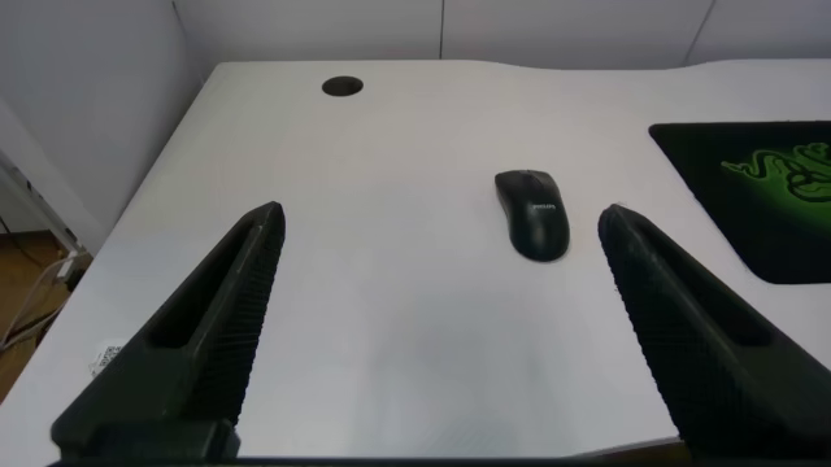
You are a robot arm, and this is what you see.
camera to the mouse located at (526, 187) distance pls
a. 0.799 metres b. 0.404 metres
b. 0.404 metres

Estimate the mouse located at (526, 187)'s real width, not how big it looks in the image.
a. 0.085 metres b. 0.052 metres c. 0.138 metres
b. 0.052 metres

